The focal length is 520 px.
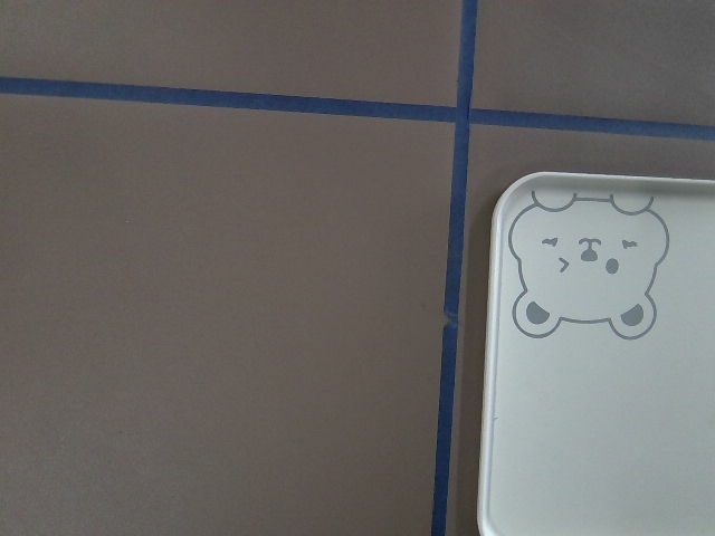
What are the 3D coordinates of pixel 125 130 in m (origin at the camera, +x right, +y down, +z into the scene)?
(-0.146, -0.089, 0.327)

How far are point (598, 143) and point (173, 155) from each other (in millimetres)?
280

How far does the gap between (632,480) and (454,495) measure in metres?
0.128

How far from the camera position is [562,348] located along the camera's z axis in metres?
0.355

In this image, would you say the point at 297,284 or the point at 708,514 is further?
the point at 708,514

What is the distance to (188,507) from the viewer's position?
34.5cm

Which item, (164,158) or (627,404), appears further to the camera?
(627,404)

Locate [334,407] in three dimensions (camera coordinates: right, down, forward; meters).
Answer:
(-0.016, 0.091, 0.348)

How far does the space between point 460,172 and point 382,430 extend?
0.181 m

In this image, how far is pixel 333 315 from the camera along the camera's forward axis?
34.4 cm

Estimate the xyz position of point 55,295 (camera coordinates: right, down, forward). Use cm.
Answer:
(-19.3, 1.6, 33.0)

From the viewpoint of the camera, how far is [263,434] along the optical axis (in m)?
0.346

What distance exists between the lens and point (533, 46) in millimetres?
343

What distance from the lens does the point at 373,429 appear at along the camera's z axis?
35.1 centimetres

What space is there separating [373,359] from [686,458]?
0.235 m

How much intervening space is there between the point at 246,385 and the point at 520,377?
184 mm

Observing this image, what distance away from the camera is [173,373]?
33.9 cm

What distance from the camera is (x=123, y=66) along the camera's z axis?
1.066ft

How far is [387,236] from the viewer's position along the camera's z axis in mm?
344

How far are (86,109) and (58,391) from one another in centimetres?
18.0

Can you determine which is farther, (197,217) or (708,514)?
(708,514)
